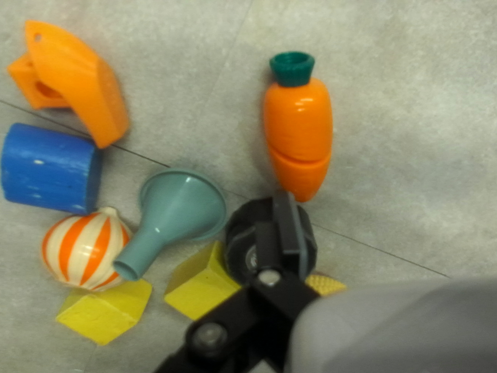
Jaw opening for the orange carrot at (299,130)? In meters, please. Number only.
0.033
How much distance separates the camera from the orange carrot at (299,130)? In meters, please. Number only.
0.183
How long is the orange carrot at (299,130) at its longest point? In meters, please. Number only.
0.078
